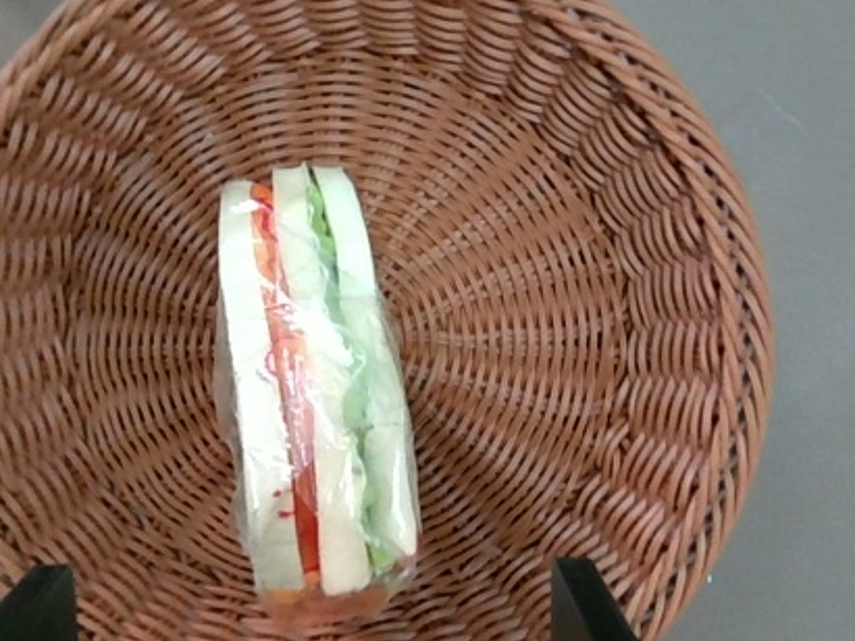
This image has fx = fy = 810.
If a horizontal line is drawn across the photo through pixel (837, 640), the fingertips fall above it.
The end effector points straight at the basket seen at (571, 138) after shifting 3 inches right and 3 inches up.
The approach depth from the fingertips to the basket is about 6 inches.
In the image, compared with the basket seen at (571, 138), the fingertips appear lower.
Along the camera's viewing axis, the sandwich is 9 inches out.
